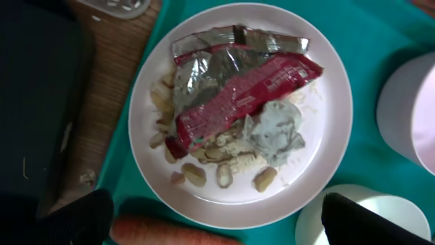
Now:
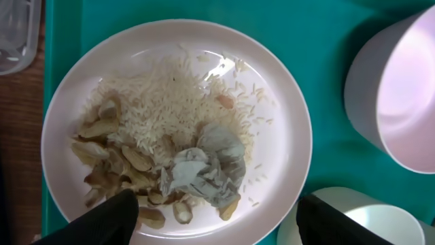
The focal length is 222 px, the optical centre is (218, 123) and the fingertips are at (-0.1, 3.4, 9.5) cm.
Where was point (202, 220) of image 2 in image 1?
[239, 188]
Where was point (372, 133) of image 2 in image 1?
[402, 146]
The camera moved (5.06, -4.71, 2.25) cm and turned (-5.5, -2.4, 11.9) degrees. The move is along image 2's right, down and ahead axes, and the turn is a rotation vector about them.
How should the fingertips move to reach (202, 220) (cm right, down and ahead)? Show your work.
Match in image 1: (239, 188)
Lens distortion: small
Without the rotation = (239, 188) rotated by (5.5, 2.4, -11.9) degrees = (258, 159)
Shift in y = 159 − 220 = -61 px
Pixels from centre = 159 − 123 = 36 px
Depth = (focal length × move down − pixels from centre × move ahead) / shift = (222 × (-4.71) − 36 × 2.25) / (-61) = (-1045.62 − 81) / (-61) = -1126.62 / (-61) = 18.5 cm
Right of the camera = (x − centre x) × depth / focal length = (202 − 218) × 18.5 / 222 = -1.3 cm
Down from the camera = (y − centre y) × depth / focal length = (220 − 123) × 18.5 / 222 = 8.1 cm
Offset = (right, down, depth) − fingertips = (-1.3, 8.1, 18.5) − (-0.1, 3.4, 9.5) = (-1.2, 4.7, 9.0) cm
Is that point where the fingertips would close? no
